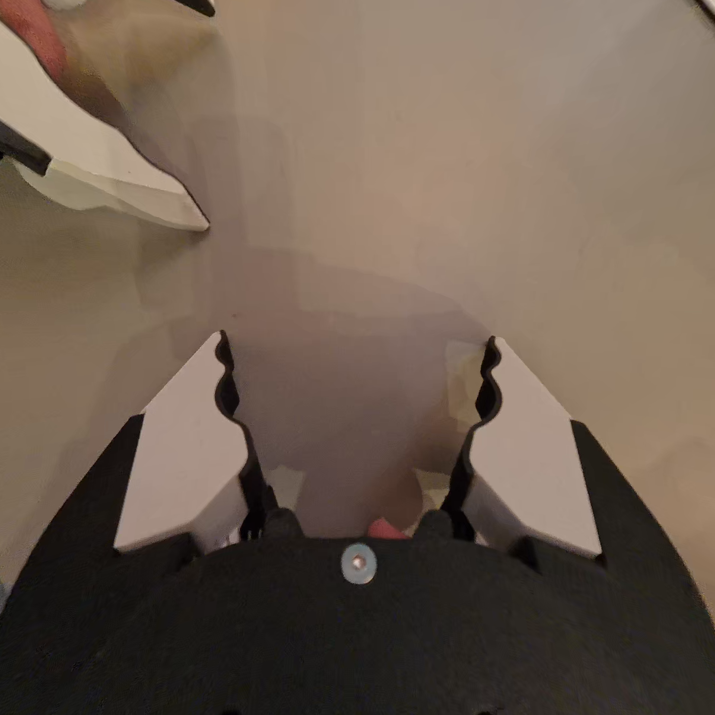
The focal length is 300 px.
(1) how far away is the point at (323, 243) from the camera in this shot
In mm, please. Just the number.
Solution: 152
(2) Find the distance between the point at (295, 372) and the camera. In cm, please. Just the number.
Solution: 14.6
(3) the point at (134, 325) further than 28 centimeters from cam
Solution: Nope
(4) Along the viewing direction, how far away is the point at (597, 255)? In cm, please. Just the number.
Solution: 15.2
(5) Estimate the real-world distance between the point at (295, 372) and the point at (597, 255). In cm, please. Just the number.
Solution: 16.3
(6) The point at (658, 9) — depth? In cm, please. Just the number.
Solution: 16.5
